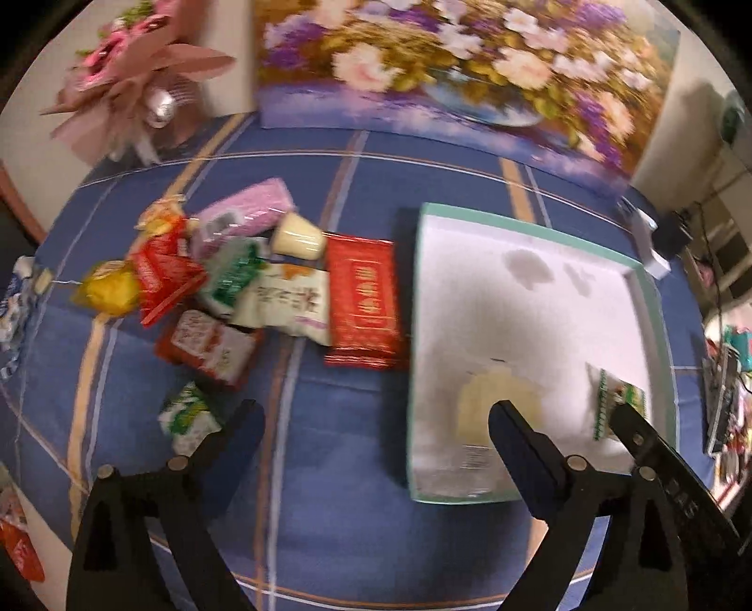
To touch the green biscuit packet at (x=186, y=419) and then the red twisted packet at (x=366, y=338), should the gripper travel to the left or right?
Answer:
right
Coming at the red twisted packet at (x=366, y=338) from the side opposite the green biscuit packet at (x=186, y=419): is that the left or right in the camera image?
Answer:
right
